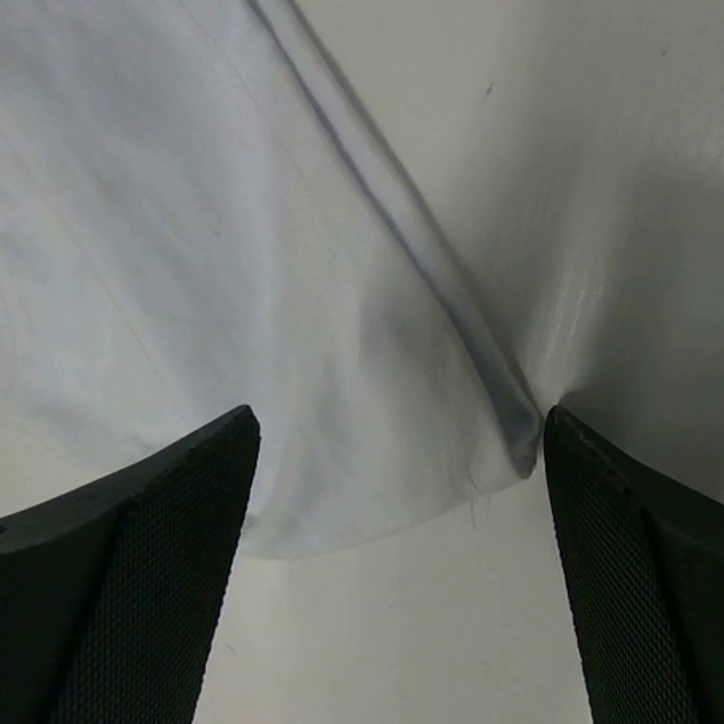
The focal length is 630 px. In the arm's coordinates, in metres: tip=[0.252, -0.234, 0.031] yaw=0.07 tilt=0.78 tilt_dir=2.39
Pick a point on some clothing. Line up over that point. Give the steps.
Clothing: pixel (201, 278)
Where the gripper would land: (444, 388)
Error right in the picture ~ -0.094 m
Error up in the picture ~ 0.017 m
Picture right, in the arm's axes = (cos(yaw), sin(yaw)) = (cos(0.07), sin(0.07)) = (0.998, 0.070)
Picture up, in the arm's axes = (-sin(yaw), cos(yaw)) = (-0.070, 0.998)
Move = error right * picture right + error up * picture up = -0.094 * (0.998, 0.070) + 0.017 * (-0.070, 0.998) = (-0.095, 0.010) m
Target = tip + move = (0.252, -0.234) + (-0.095, 0.010) = (0.157, -0.224) m
Distance to move = sqrt((-0.095)**2 + 0.010**2) = 0.096 m
Lined up before moving (within 0.02 m)? 0.096 >= 0.02, so no
